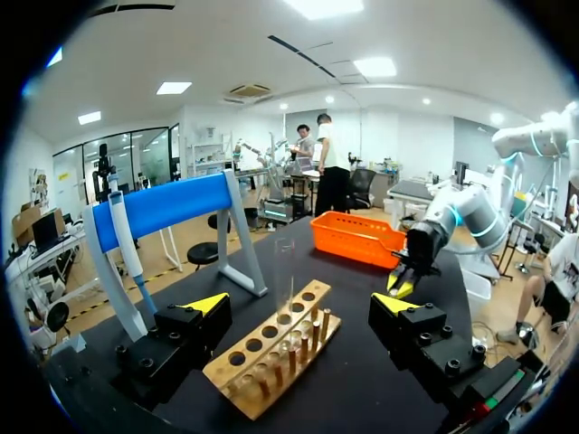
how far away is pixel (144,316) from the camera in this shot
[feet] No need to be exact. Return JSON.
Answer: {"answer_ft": 1}
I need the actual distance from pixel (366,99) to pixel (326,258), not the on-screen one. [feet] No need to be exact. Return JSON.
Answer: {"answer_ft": 15}
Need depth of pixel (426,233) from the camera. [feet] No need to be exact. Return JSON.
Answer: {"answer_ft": 1}
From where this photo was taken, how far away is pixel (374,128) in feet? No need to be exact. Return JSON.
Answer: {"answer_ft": 15}
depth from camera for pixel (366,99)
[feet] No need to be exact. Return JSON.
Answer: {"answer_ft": 12}
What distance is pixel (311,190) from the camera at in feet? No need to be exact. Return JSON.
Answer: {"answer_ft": 10}
